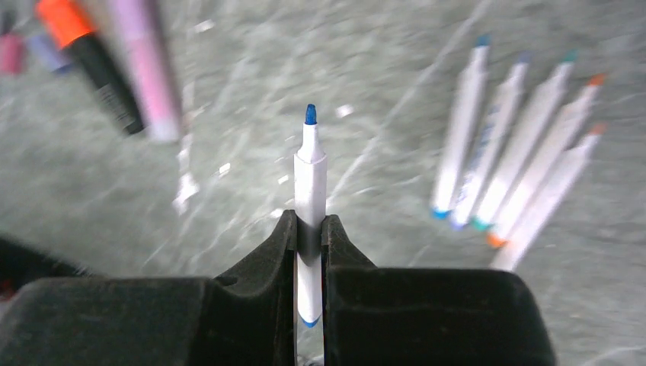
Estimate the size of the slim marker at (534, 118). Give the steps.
Real span ≈ 11.2 cm
Opposite edges: (474, 226), (572, 51)
Apparent span = √((572 − 474)² + (226 − 51)²) = 201 px
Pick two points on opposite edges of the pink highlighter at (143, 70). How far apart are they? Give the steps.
Real span ≈ 2.6 cm
Opposite edges: (130, 74), (165, 64)
Apparent span = √((165 − 130)² + (74 − 64)²) = 36 px
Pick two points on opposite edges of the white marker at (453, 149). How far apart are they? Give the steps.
Real span ≈ 11.3 cm
Opposite edges: (436, 217), (483, 35)
Apparent span = √((483 − 436)² + (217 − 35)²) = 188 px
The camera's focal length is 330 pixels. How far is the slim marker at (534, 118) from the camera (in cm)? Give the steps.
Depth = focal length × real span ÷ apparent span = 330 × 11.2 ÷ 201 = 18.4 cm
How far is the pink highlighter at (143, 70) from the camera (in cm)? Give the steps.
Depth = focal length × real span ÷ apparent span = 330 × 2.6 ÷ 36 = 23.8 cm
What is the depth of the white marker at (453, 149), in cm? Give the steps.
Depth = focal length × real span ÷ apparent span = 330 × 11.3 ÷ 188 = 19.8 cm
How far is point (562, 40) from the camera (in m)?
0.177
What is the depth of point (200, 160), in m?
0.260
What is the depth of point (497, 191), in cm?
20.0
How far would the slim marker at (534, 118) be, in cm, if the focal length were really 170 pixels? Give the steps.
Depth = focal length × real span ÷ apparent span = 170 × 11.2 ÷ 201 = 9.5 cm
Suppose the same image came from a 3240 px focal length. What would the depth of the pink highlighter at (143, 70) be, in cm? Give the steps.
Depth = focal length × real span ÷ apparent span = 3240 × 2.6 ÷ 36 = 234.0 cm
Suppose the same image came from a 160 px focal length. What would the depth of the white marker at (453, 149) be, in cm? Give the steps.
Depth = focal length × real span ÷ apparent span = 160 × 11.3 ÷ 188 = 9.6 cm
